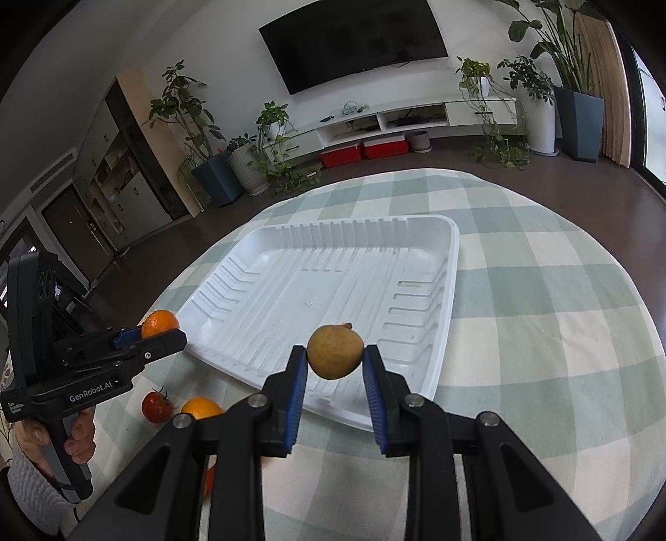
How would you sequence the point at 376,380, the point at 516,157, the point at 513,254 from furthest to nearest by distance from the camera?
the point at 516,157, the point at 513,254, the point at 376,380

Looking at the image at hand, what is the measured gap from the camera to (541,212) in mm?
217

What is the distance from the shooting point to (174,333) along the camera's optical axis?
0.564 ft

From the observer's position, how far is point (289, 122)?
6.313 ft

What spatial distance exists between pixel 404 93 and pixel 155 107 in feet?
7.398

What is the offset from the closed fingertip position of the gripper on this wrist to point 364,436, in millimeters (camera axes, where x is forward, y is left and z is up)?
(10, -17, -56)

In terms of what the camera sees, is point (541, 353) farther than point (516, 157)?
No

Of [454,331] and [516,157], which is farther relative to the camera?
[516,157]

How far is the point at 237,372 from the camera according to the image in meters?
0.171

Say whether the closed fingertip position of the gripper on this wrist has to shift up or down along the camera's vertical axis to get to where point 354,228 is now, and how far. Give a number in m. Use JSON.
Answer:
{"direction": "up", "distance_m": 0.101}

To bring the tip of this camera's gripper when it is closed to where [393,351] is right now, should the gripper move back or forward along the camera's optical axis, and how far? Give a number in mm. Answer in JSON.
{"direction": "forward", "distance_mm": 49}

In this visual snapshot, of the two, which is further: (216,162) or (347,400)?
(216,162)

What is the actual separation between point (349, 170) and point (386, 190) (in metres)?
1.698

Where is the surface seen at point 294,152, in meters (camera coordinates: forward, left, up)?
(1.896, 0.335, 1.123)

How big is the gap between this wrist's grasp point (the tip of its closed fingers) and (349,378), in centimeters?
5.6

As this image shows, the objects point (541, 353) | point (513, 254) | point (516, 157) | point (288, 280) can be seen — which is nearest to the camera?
point (541, 353)

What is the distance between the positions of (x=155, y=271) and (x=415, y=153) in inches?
100.71

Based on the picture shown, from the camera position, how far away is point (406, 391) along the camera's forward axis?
0.271 ft

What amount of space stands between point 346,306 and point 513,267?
0.158 m

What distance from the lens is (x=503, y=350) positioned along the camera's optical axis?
0.470 feet

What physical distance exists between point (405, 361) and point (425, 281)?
79 mm

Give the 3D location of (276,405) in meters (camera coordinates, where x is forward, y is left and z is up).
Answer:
(0.074, 0.018, -0.038)

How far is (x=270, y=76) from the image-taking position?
1610 mm

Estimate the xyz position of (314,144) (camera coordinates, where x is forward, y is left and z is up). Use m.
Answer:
(1.818, 0.159, 1.155)

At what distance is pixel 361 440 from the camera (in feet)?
0.451

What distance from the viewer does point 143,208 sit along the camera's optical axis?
288.1 cm

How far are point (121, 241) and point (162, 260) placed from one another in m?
2.984
